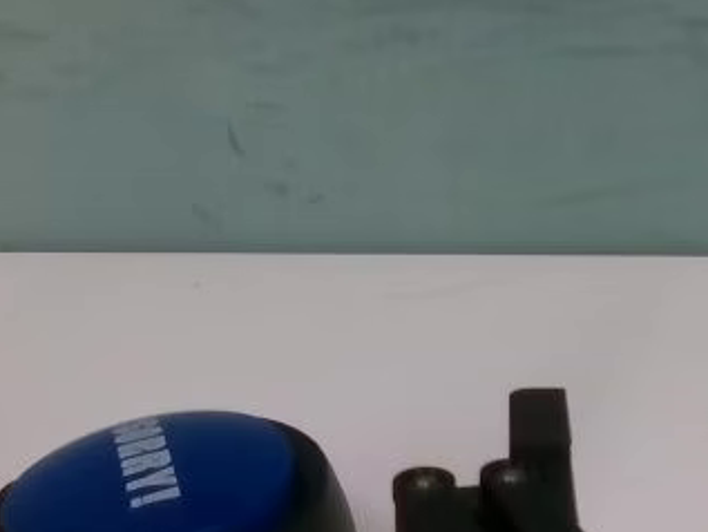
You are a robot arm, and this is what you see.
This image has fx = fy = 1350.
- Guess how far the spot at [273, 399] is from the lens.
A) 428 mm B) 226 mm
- A
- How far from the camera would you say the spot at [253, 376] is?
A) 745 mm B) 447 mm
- B
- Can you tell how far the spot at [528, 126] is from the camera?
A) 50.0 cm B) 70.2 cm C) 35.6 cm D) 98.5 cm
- A
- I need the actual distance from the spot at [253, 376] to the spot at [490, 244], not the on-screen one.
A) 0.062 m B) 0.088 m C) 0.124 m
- C
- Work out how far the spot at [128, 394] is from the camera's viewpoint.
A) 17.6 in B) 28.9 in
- A
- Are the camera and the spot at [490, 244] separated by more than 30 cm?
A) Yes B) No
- A
